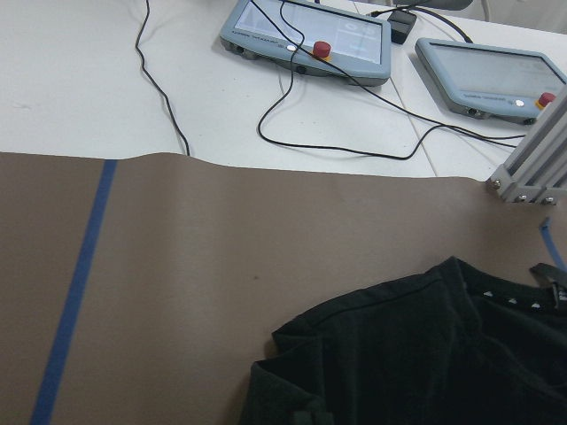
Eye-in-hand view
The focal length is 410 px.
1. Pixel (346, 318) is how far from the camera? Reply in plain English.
Pixel (346, 318) is at a depth of 28.6 cm.
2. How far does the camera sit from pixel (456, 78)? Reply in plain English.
Relative to the camera, pixel (456, 78) sits at a depth of 74.2 cm.
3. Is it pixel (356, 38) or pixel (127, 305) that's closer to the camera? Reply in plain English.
Of the two, pixel (356, 38) and pixel (127, 305), the one nearest the camera is pixel (127, 305).
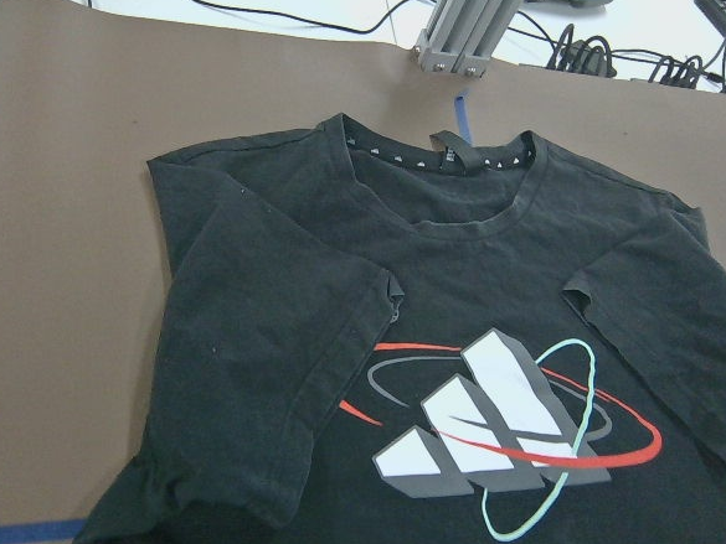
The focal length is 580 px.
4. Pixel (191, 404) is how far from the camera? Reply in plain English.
Pixel (191, 404) is at a depth of 33.7 cm.
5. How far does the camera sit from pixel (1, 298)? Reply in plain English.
Relative to the camera, pixel (1, 298) sits at a depth of 34.8 cm.
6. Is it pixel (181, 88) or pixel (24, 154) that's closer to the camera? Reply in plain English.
Of the two, pixel (181, 88) and pixel (24, 154), the one nearest the camera is pixel (24, 154).
